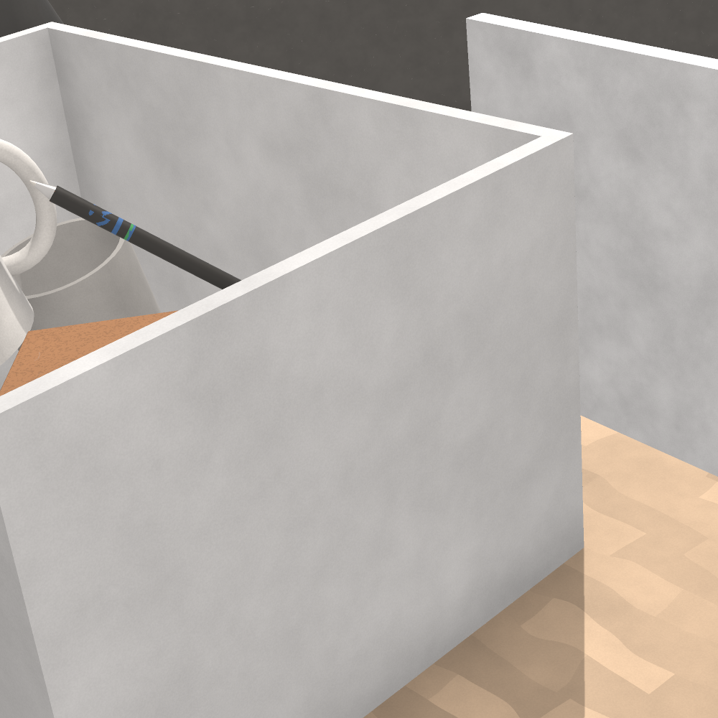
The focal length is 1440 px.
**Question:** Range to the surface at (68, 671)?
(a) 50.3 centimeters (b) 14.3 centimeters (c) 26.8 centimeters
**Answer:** a

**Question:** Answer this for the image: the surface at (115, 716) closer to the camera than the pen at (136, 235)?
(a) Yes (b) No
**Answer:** a

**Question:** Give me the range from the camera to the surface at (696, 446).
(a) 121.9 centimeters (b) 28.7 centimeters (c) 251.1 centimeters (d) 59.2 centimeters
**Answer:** a

